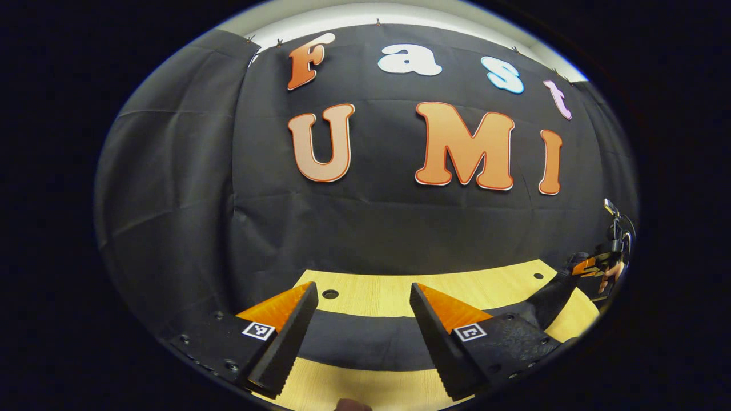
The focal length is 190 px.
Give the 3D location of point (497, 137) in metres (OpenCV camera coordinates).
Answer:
(0.443, -0.276, 0.448)

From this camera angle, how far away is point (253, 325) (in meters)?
0.07

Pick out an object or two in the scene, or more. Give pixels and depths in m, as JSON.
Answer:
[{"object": "black cloth wall", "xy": [365, 217], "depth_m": 0.602}, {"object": "light wooden table", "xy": [377, 292], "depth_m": 0.548}]

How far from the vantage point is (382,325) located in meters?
0.39

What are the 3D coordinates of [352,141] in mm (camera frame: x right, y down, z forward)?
(-43, -252, 549)

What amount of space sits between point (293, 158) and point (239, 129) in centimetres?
33.5

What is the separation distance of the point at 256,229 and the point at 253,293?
35.2cm

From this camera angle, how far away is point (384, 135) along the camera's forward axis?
523 mm

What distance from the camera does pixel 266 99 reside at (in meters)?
0.55

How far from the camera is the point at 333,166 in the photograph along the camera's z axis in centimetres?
58.8

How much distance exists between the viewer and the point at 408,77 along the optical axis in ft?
1.49

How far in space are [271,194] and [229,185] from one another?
204 millimetres

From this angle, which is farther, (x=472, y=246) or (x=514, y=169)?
(x=472, y=246)

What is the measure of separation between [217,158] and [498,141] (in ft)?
3.40

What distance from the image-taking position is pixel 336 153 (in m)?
0.57

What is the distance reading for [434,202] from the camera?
0.56 m

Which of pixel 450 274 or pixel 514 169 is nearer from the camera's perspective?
pixel 514 169
